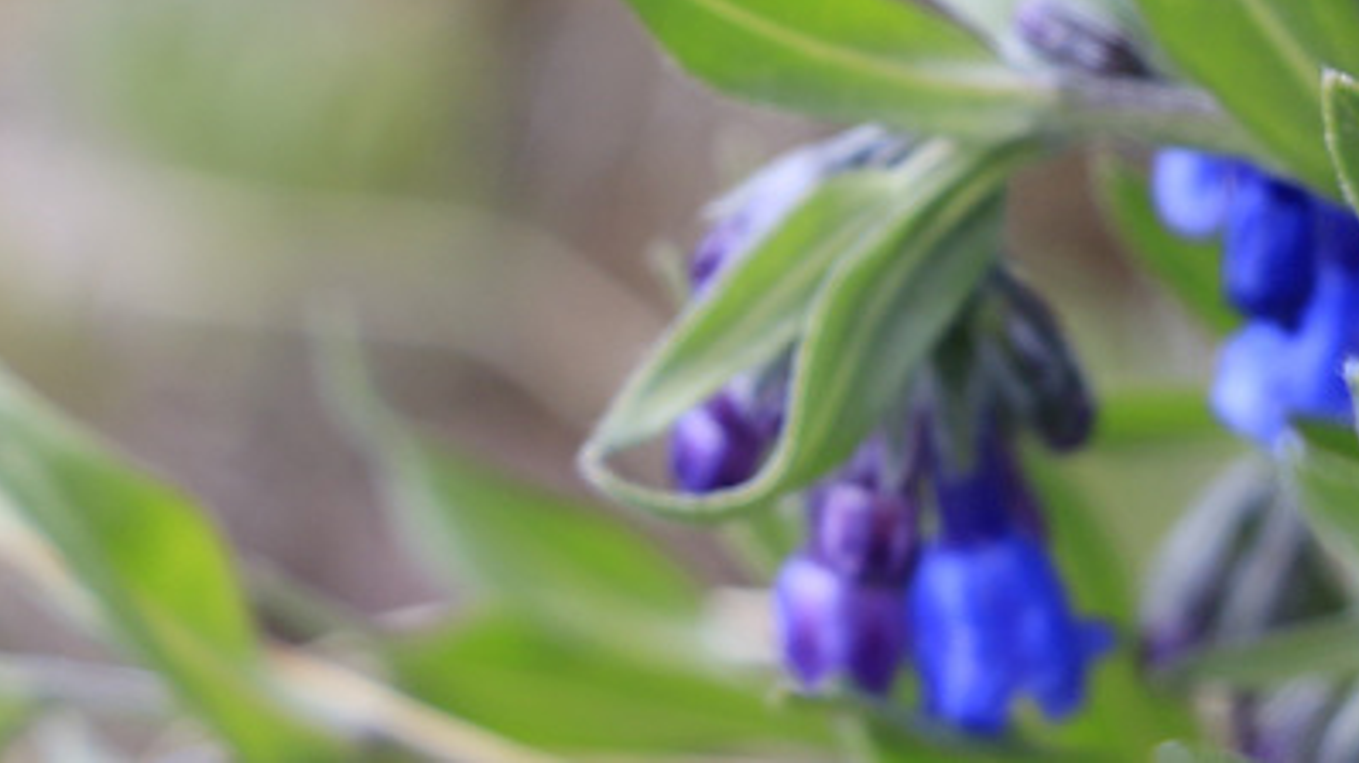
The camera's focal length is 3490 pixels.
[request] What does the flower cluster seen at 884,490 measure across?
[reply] For the flower cluster seen at 884,490, the width is 1.6 centimeters.
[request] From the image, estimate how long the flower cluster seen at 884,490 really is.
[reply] The estimate for the length of the flower cluster seen at 884,490 is 2.8 centimeters.
